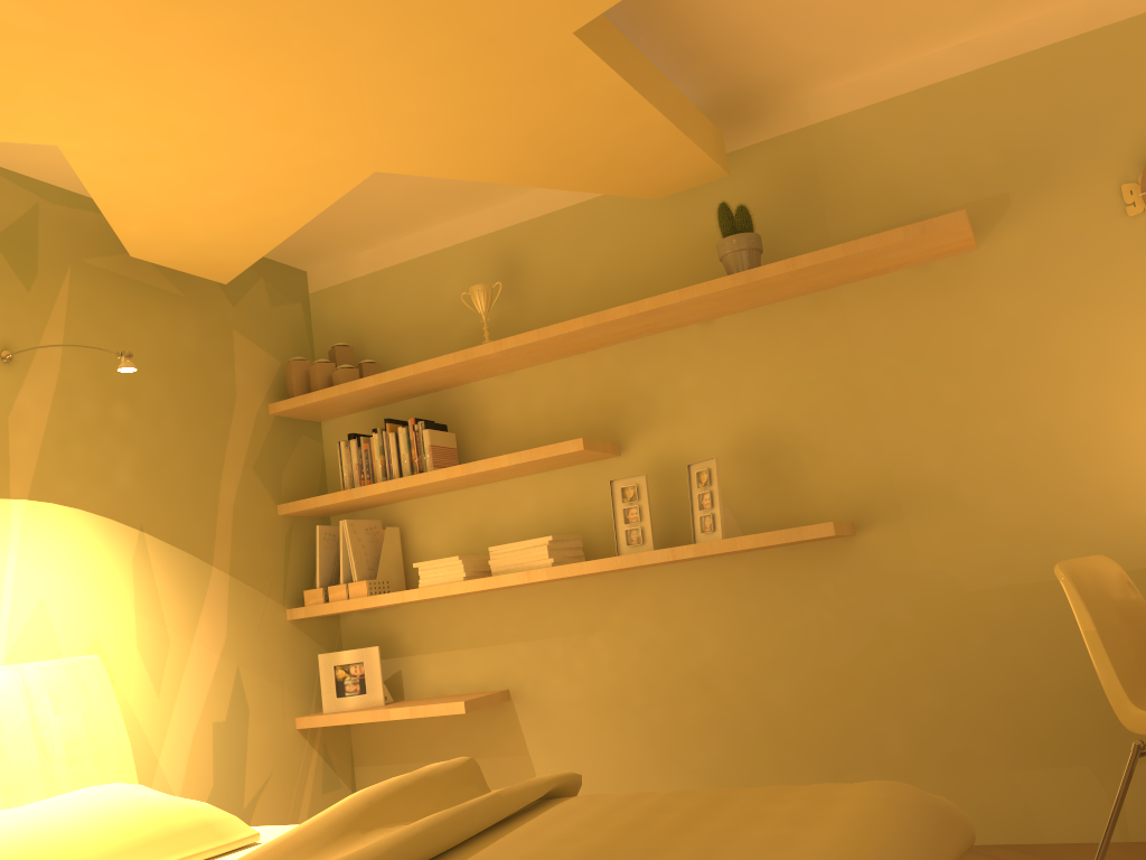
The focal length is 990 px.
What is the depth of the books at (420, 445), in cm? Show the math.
Edge pixels: (421, 420), (418, 473)
True size ≈ 20.0 cm
Apparent size = √((421 − 418)² + (473 − 420)²) = 53 px
Distance = focal length × true size / apparent size = 990 × 20.0 / 53 = 373.6 cm
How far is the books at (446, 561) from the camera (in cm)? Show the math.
Edge pixels: (413, 562), (489, 559)
True size ≈ 27.6 cm
Apparent size = √((489 − 413)² + (562 − 559)²) = 76 px
Distance = focal length × true size / apparent size = 990 × 27.6 / 76 = 359.5 cm
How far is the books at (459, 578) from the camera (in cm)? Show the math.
Edge pixels: (418, 581), (491, 572)
True size ≈ 26.5 cm
Apparent size = √((491 − 418)² + (581 − 572)²) = 74 px
Distance = focal length × true size / apparent size = 990 × 26.5 / 74 = 354.5 cm
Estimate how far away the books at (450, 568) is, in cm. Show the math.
Edge pixels: (417, 571), (490, 567)
True size ≈ 26.4 cm
Apparent size = √((490 − 417)² + (571 − 567)²) = 73 px
Distance = focal length × true size / apparent size = 990 × 26.4 / 73 = 358.0 cm
